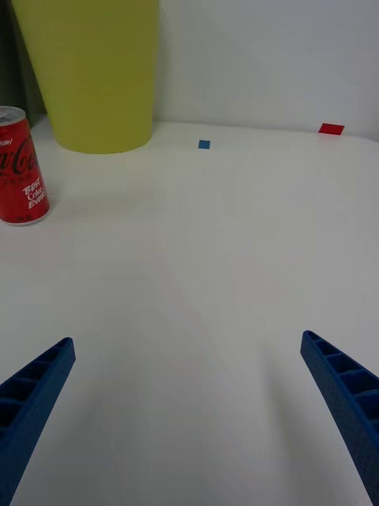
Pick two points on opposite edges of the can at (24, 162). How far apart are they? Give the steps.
Physical size ≈ 10.5 cm
Edge pixels: (24, 113), (24, 223)
Size in the image = 223 - 113 = 110 px
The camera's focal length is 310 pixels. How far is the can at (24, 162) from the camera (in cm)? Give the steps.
Depth = focal length × physical size / size in the image = 310 × 10.5 / 110 = 29.6 cm
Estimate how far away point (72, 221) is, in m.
0.333
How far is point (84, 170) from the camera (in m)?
0.426
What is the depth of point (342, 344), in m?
0.233
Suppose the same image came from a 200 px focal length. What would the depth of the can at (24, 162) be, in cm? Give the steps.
Depth = focal length × physical size / size in the image = 200 × 10.5 / 110 = 19.1 cm
